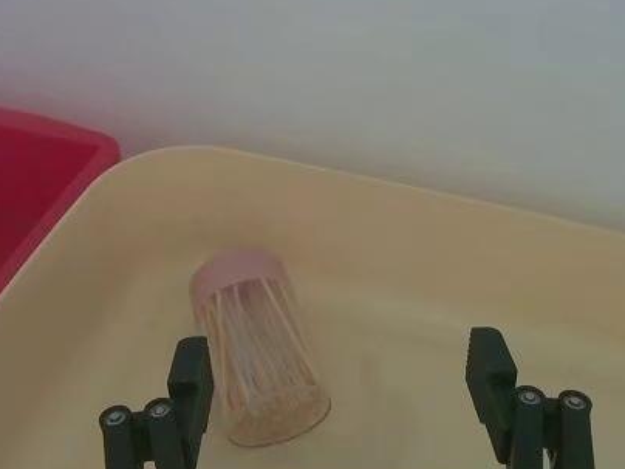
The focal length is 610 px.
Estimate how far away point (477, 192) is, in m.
0.336
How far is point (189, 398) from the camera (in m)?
0.156
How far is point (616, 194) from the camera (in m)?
0.311
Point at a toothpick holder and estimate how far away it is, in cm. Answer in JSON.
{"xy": [259, 353], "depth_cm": 26.3}
